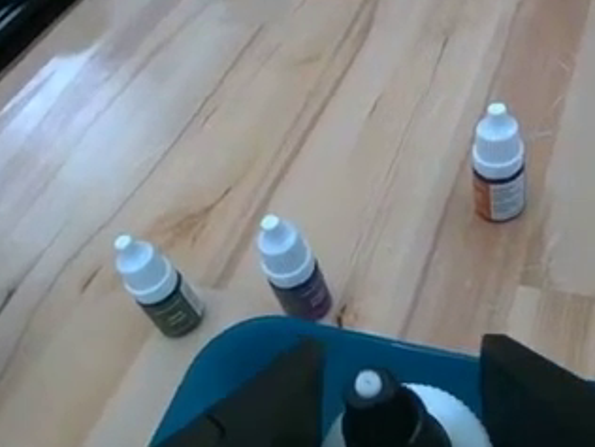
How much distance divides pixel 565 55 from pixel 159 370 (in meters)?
0.235

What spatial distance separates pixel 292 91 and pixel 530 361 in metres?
0.265

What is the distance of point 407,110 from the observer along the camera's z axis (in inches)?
11.70

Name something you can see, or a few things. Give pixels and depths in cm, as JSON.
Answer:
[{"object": "food coloring bottle", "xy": [294, 268], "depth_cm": 20.7}]

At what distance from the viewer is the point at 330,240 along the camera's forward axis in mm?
255

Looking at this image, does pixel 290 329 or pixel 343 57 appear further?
pixel 343 57

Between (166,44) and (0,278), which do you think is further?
(166,44)

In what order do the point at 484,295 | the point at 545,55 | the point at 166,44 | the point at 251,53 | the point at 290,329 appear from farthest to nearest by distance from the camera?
the point at 166,44 → the point at 251,53 → the point at 545,55 → the point at 484,295 → the point at 290,329

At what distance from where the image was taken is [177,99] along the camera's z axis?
361 mm

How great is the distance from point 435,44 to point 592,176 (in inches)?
4.95

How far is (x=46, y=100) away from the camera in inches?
15.74

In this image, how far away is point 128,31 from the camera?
43.4 centimetres

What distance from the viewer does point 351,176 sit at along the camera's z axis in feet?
0.910

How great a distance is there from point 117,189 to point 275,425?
0.267 meters

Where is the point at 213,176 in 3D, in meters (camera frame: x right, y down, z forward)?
(-0.040, -0.023, 0.305)

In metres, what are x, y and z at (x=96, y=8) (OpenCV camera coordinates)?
(-0.145, -0.157, 0.470)

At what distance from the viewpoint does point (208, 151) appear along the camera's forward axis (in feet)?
1.048

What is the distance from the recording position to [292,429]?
0.251 ft
